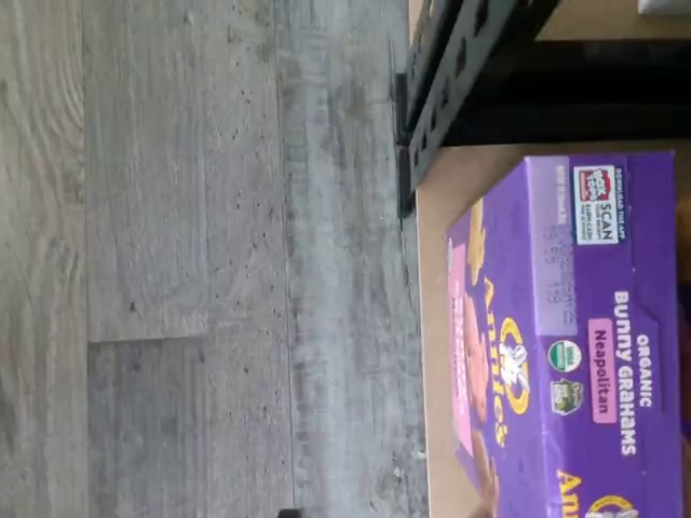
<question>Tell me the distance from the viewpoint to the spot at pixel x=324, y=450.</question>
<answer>Depth: 0.464m.</answer>
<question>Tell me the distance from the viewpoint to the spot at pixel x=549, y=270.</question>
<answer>Depth: 0.204m.</answer>
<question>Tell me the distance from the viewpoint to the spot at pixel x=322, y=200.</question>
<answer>Depth: 0.480m.</answer>
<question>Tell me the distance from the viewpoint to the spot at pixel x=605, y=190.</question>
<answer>Depth: 0.205m.</answer>
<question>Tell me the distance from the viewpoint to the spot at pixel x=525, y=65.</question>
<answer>Depth: 0.343m.</answer>
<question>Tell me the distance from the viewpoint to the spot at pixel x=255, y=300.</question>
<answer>Depth: 0.471m.</answer>
